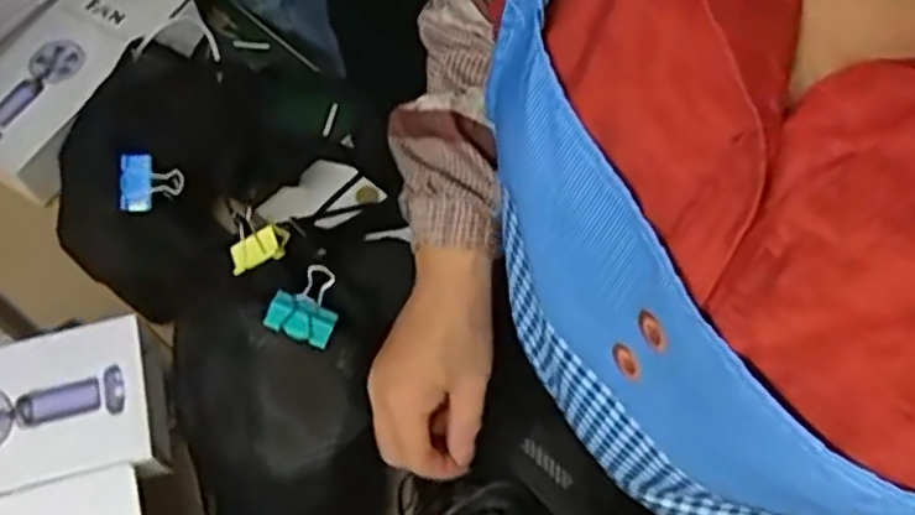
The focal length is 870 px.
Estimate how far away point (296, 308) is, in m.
0.528
